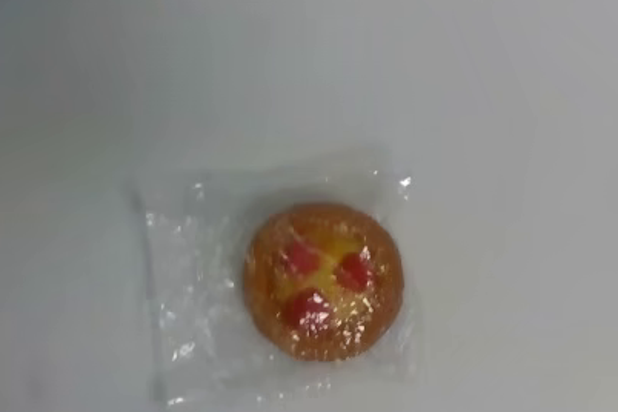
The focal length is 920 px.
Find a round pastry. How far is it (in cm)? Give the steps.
Pixel: (325, 280)
Edges: (243, 282), (403, 282)
Span in pixels = 403 - 243 = 160 px
Physical span ≈ 7.2 cm
Depth = focal length × physical span / span in pixels = 920 × 7.2 / 160 = 41.4 cm
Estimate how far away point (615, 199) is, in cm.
44.6
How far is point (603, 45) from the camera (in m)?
0.464
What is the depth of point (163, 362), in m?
0.440
